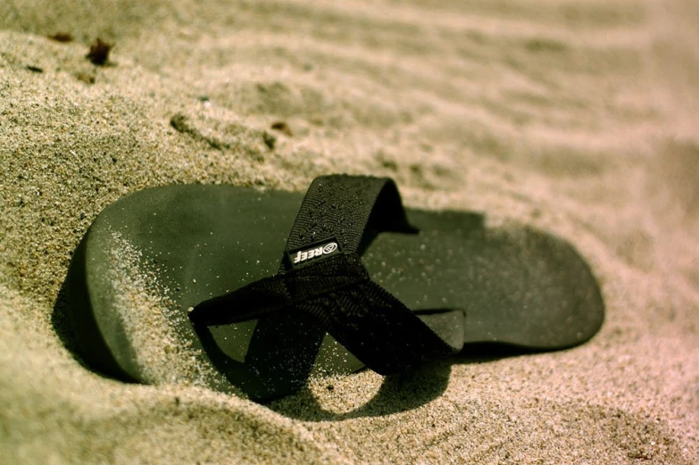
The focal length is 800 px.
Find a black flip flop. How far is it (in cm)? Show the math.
Position in the image: (321, 286)
Edge pixels: (67, 286), (598, 286)
Size in pixels = 598 - 67 = 531 px
True size ≈ 27.6 cm
Depth = focal length · true size / size in pixels = 800 · 27.6 / 531 = 41.6 cm
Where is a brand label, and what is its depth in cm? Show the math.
Position in the image: (313, 252)
Edge pixels: (289, 260), (337, 244)
Size in pixels = √((337 - 289)² + (260 - 244)²) = 51 px
True size ≈ 2.6 cm
Depth = focal length · true size / size in pixels = 800 · 2.6 / 51 = 40.8 cm
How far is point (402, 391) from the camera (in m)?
0.415
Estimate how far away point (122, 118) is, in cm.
44.8
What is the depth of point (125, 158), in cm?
43.6
